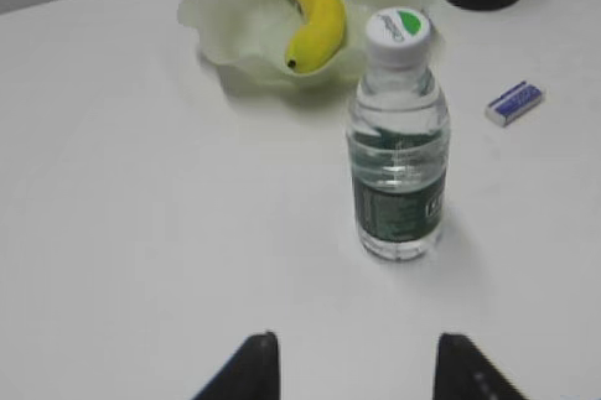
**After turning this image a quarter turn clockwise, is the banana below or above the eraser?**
Above.

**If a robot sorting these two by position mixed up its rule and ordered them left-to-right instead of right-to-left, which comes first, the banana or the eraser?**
The banana.

